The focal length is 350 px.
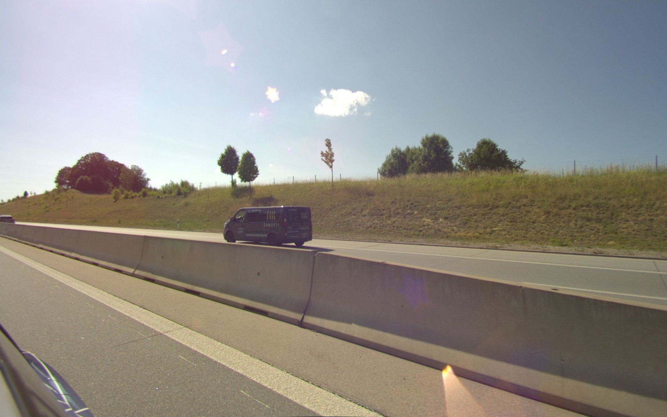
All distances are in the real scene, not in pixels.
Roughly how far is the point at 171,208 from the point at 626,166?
51840 millimetres

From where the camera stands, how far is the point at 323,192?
1372 inches

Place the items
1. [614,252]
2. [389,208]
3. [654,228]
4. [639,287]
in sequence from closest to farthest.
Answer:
[639,287], [614,252], [654,228], [389,208]

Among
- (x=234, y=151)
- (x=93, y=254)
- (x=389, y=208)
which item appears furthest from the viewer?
(x=234, y=151)

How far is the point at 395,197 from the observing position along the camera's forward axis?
26.8 metres

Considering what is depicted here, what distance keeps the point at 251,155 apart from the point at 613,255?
3601cm

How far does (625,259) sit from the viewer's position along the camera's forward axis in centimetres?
1133

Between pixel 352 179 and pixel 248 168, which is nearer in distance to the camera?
pixel 352 179

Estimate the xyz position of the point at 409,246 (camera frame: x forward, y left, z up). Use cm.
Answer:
(1599, -373, -178)

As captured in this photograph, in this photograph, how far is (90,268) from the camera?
391 inches

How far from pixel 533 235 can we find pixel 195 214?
36.9m

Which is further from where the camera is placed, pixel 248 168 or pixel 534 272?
pixel 248 168

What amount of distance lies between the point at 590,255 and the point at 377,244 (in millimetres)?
8632

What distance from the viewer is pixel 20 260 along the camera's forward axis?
11421 millimetres

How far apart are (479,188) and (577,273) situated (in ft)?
51.4

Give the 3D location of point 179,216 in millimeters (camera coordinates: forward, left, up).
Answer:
(45396, 19497, -1128)

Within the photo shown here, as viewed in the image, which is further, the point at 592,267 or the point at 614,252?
the point at 614,252

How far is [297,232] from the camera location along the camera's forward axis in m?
14.8

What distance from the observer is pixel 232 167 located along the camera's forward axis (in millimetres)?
50297

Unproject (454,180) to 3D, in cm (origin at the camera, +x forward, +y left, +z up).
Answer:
(2717, -989, 206)

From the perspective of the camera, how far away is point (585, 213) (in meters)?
17.2

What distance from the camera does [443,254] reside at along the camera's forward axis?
42.3ft

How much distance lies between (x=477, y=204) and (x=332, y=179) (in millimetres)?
16406
